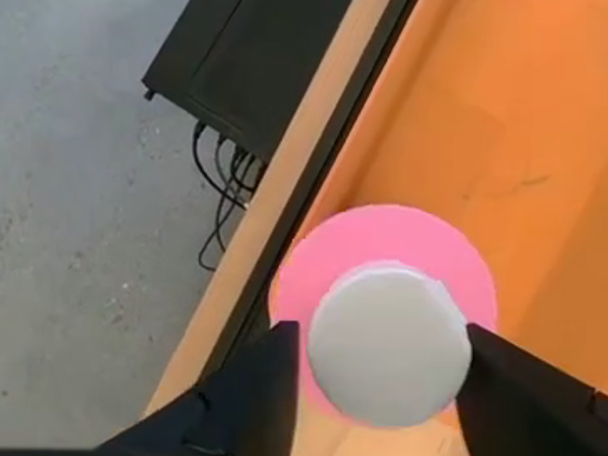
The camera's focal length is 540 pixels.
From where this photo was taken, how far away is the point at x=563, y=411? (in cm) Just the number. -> 6.6
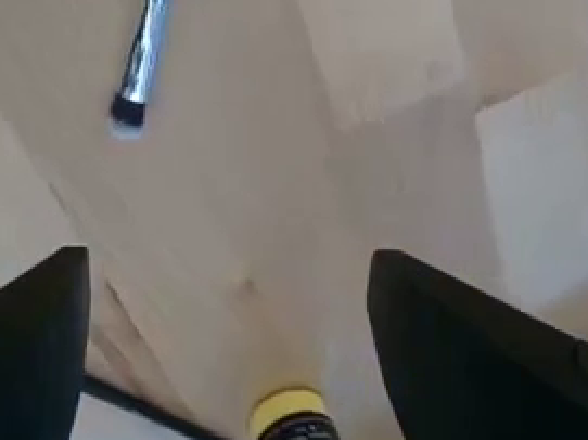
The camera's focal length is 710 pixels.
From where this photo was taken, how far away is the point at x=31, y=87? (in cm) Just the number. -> 19.6
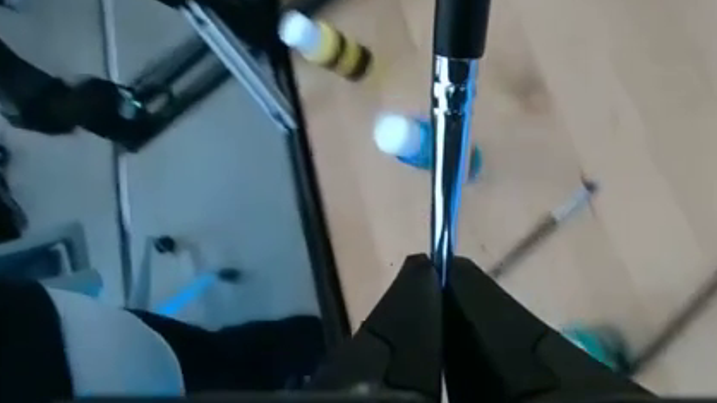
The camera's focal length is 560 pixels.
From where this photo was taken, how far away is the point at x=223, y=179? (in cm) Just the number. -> 190.2
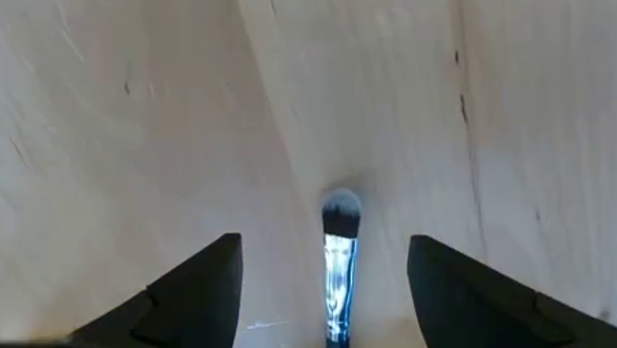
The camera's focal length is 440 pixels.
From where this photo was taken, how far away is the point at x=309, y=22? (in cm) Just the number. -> 10.0
